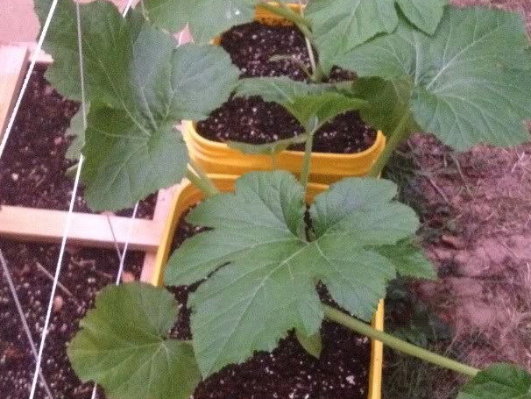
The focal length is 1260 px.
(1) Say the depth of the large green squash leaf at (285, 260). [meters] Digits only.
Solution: 1.199
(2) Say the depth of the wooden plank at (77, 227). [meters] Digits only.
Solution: 1.609
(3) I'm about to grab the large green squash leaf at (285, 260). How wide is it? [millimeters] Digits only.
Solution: 226
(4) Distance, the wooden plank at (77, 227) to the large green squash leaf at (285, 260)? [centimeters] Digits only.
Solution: 49.2
